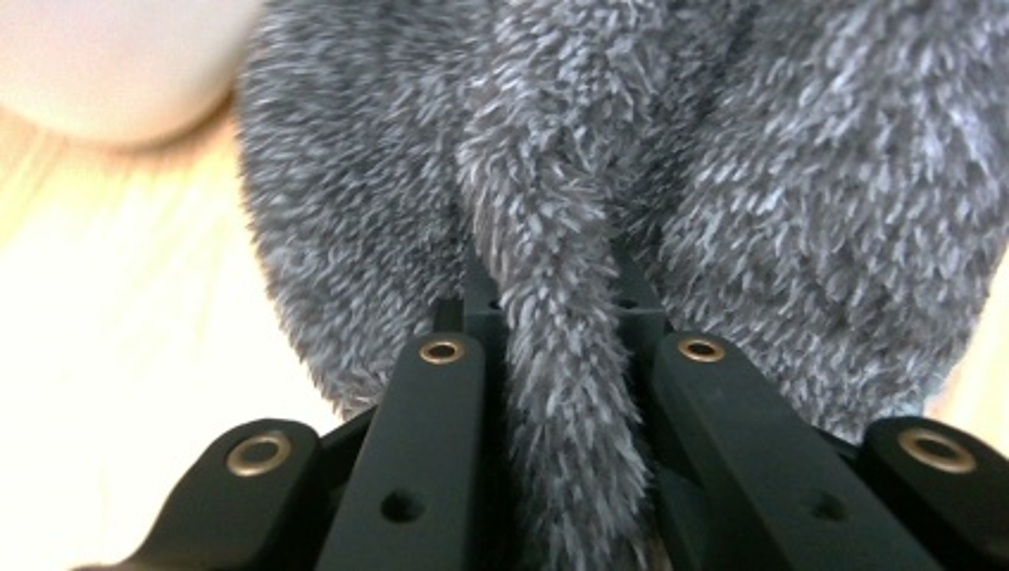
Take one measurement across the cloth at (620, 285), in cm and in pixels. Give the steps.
True size: about 13.5 cm
Endpoints: (270, 285), (986, 285)
Size in pixels = 986 - 270 = 716 px
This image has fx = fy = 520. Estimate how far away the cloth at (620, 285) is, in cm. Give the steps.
Distance = focal length * true size / size in pixels = 520 * 13.5 / 716 = 9.8 cm
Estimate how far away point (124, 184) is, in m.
0.15
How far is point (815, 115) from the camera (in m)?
0.10
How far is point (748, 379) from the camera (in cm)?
6.9
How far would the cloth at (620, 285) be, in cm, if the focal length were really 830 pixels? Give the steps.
Distance = focal length * true size / size in pixels = 830 * 13.5 / 716 = 15.6 cm
